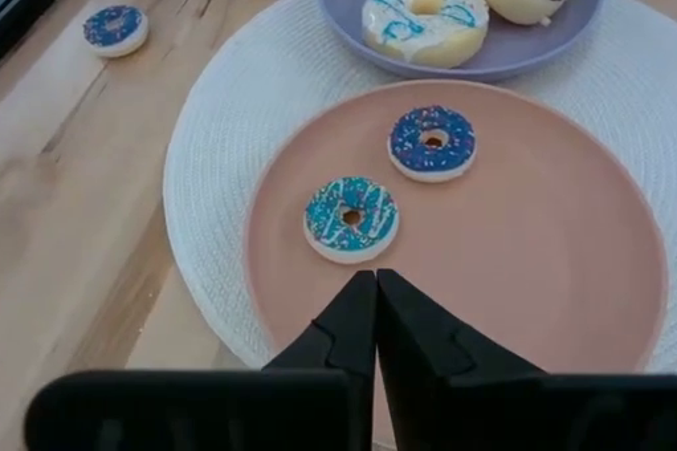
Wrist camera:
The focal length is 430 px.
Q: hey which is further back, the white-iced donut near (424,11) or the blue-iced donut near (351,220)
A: The white-iced donut.
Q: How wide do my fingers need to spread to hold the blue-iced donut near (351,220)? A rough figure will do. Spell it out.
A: Forty-eight millimetres.
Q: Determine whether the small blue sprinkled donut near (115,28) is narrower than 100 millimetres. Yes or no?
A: Yes.
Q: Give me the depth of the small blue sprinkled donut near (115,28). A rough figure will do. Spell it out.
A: Three hundred twenty-five millimetres.
